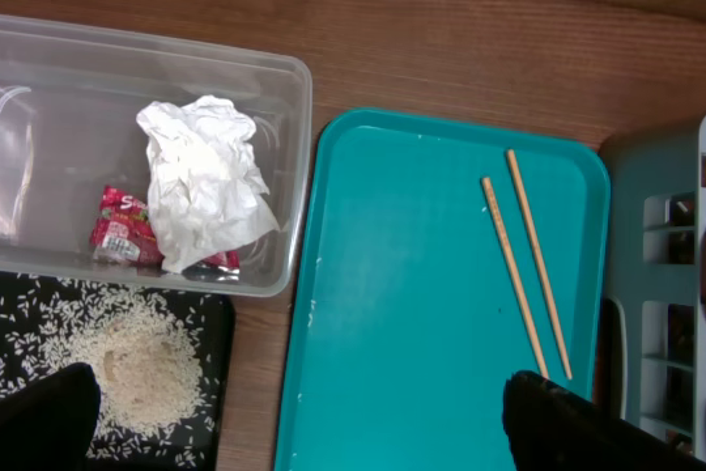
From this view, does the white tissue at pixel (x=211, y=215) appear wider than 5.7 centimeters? Yes.
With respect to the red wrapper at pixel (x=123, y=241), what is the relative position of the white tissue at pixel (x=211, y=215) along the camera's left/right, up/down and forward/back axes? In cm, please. 7.8 centimeters to the right, 2.3 centimeters up, 0.1 centimeters back.
